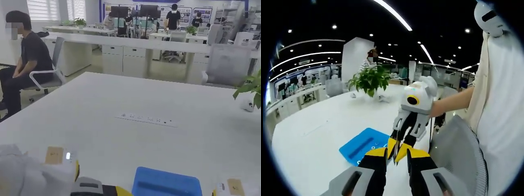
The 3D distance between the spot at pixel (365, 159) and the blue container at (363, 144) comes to 10.7 inches.
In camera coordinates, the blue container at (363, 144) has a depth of 11.8 inches.
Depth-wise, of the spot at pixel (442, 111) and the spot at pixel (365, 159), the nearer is the spot at pixel (365, 159).
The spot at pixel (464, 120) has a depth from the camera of 9.5 inches.
